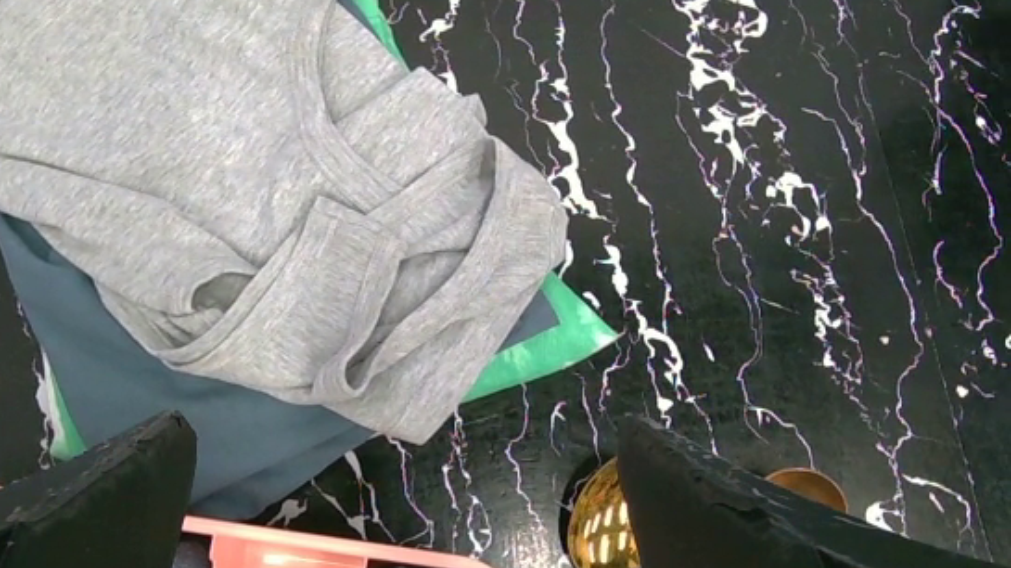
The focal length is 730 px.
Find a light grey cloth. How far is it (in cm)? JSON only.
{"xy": [232, 167], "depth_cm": 35.5}
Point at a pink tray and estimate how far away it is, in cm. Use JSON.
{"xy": [473, 565], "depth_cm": 27.4}
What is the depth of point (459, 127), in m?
0.367
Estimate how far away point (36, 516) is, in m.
0.087
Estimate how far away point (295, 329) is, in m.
0.324
